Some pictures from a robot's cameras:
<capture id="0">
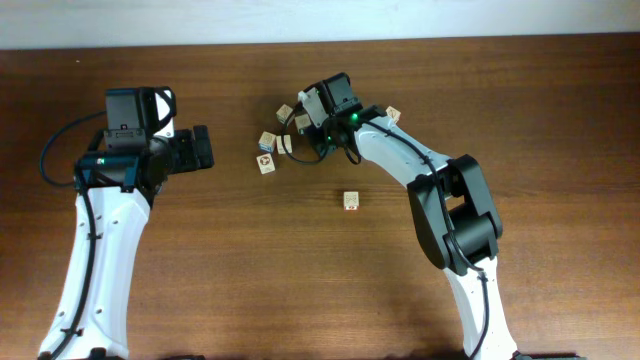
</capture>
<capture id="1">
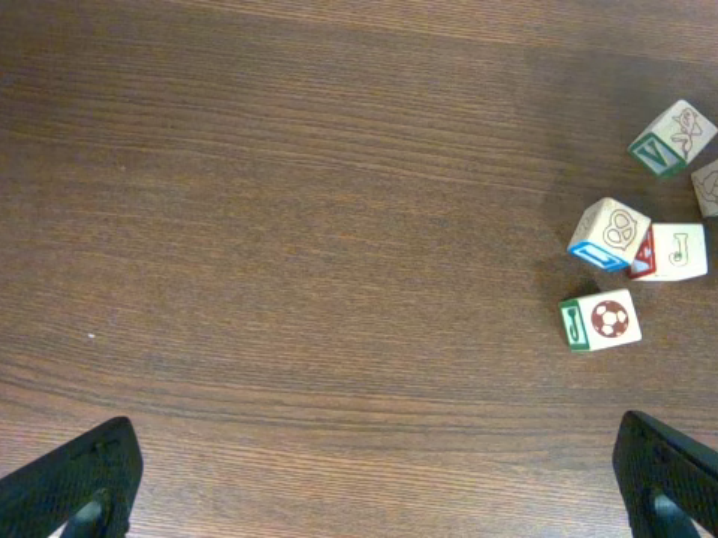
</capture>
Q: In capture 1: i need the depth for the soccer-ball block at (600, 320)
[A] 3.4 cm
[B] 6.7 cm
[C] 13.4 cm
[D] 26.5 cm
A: [D] 26.5 cm
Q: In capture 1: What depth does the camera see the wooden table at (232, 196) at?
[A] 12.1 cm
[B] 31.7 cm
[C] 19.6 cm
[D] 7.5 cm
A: [B] 31.7 cm
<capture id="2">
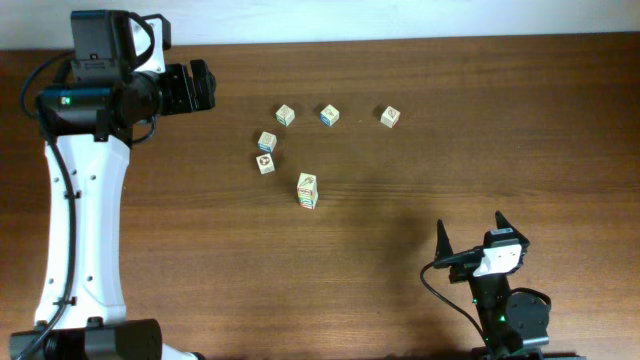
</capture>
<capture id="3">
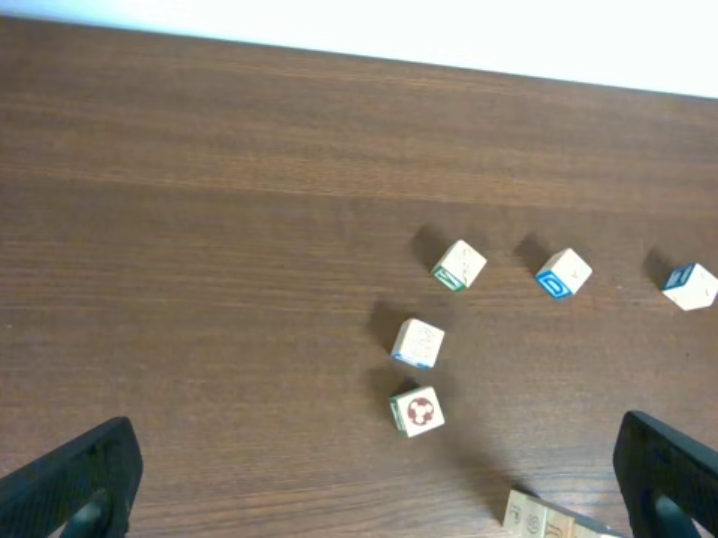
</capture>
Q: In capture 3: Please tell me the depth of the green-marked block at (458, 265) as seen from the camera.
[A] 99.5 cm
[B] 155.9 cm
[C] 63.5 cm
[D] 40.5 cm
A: [D] 40.5 cm
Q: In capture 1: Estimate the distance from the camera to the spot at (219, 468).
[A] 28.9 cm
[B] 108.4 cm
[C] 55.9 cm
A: [A] 28.9 cm
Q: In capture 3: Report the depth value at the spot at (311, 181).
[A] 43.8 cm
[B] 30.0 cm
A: [A] 43.8 cm
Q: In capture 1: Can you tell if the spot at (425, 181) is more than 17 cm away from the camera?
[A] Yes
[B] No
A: [A] Yes
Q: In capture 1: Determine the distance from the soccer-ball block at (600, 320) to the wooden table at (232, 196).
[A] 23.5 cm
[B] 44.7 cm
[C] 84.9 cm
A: [A] 23.5 cm
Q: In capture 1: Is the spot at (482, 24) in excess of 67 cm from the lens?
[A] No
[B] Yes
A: [A] No
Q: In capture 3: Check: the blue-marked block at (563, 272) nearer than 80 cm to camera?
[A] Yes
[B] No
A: [A] Yes
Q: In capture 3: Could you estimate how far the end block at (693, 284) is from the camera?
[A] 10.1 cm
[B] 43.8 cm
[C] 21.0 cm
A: [B] 43.8 cm
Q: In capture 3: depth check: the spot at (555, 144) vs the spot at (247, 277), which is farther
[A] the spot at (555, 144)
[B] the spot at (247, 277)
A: [A] the spot at (555, 144)
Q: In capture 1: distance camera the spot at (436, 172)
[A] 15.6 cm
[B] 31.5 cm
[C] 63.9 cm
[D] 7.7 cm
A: [B] 31.5 cm
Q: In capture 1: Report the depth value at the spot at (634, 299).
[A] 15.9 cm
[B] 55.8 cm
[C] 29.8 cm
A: [C] 29.8 cm
